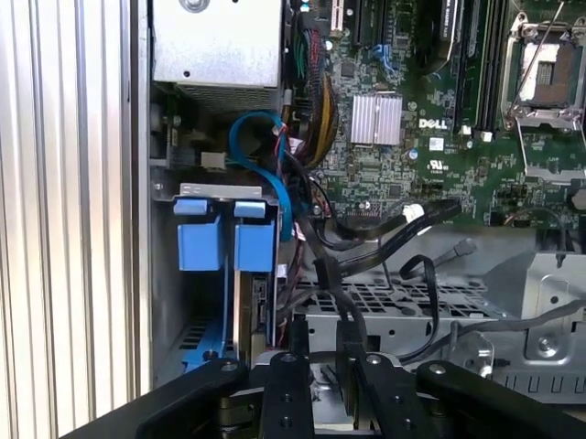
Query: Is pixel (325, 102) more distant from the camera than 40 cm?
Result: No
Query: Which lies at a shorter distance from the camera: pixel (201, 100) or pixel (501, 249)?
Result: Pixel (201, 100)
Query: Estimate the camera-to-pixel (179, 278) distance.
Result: 26.0 cm
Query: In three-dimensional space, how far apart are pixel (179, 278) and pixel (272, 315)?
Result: 8.4 cm
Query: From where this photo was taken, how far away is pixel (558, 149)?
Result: 33.7 cm
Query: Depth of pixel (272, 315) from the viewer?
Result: 21.7 cm
